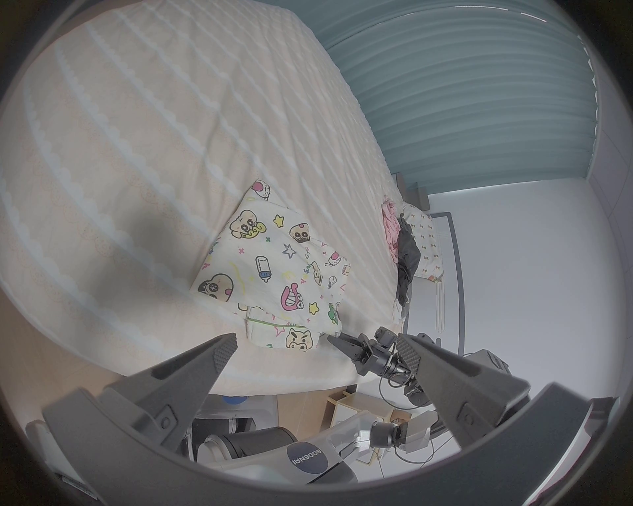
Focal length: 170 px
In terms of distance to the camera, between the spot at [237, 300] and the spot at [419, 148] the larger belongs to the spot at [419, 148].
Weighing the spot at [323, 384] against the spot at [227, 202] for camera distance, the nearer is the spot at [227, 202].
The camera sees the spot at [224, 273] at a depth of 0.20 m.
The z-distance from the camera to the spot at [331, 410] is 1.07 m.
